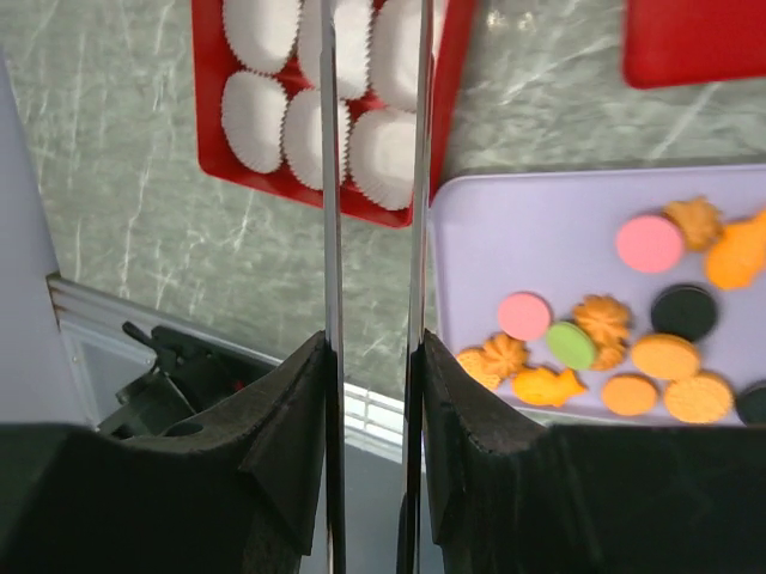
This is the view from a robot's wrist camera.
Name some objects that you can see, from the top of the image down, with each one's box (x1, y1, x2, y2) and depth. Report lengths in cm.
- red tray: [192, 0, 475, 228], 38.4 cm
- red tray: [624, 0, 766, 88], 29.9 cm
- white scalloped cup: [223, 0, 300, 74], 39.4 cm
- white scalloped cup: [298, 0, 373, 99], 36.2 cm
- white scalloped cup: [221, 71, 287, 173], 40.1 cm
- white scalloped cup: [282, 90, 351, 190], 40.3 cm
- white scalloped cup: [349, 109, 415, 210], 39.6 cm
- light purple tray: [430, 165, 766, 423], 37.7 cm
- orange flower-shaped piece: [663, 196, 722, 251], 32.7 cm
- pink round disc: [615, 215, 685, 273], 34.2 cm
- black round disc: [651, 283, 718, 342], 34.8 cm
- pink round disc: [498, 292, 552, 341], 40.7 cm
- orange flower-shaped piece: [573, 295, 631, 346], 37.1 cm
- green round disc: [546, 322, 597, 370], 38.7 cm
- orange flower-shaped piece: [484, 332, 528, 379], 41.6 cm
- orange round disc: [631, 334, 700, 380], 36.1 cm
- orange round disc: [456, 348, 503, 390], 43.8 cm
- orange round disc: [664, 372, 734, 423], 37.1 cm
- orange round disc: [601, 374, 658, 416], 40.0 cm

